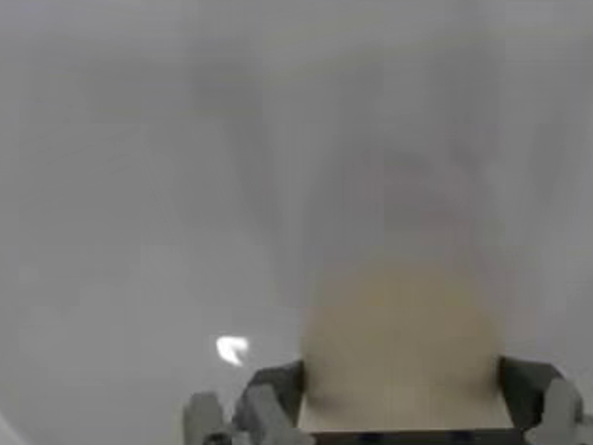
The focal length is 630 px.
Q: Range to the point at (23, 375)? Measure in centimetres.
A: The point at (23, 375) sits about 24 centimetres away.
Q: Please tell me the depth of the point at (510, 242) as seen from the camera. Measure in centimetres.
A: Its depth is about 24 centimetres.
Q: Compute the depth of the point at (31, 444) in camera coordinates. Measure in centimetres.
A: 24 centimetres or so.
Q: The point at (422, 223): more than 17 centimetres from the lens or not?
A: Yes
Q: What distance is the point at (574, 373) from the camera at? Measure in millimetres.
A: Looks like 236 millimetres.
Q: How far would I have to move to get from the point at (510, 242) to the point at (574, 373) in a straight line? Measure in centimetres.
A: Roughly 6 centimetres.
